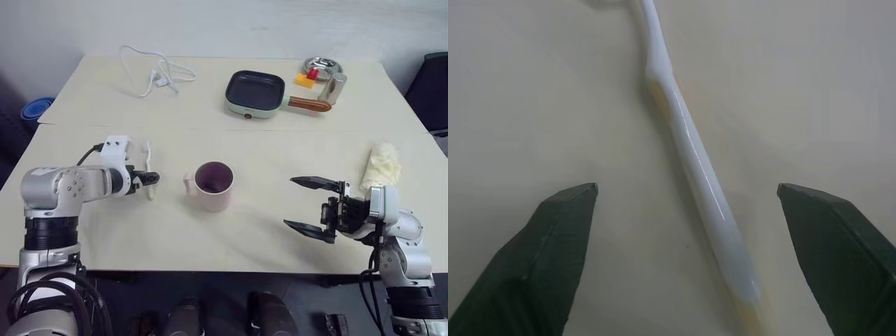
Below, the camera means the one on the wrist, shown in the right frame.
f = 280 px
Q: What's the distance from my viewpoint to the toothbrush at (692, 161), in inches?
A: around 4.2 inches
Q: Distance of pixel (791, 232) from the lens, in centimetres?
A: around 8.9 centimetres
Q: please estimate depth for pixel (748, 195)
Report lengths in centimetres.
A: around 10.7 centimetres
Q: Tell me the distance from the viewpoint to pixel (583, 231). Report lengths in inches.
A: around 3.3 inches
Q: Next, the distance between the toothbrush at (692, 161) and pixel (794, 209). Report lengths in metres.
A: around 0.040 metres
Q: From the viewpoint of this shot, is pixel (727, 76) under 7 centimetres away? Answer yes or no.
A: no
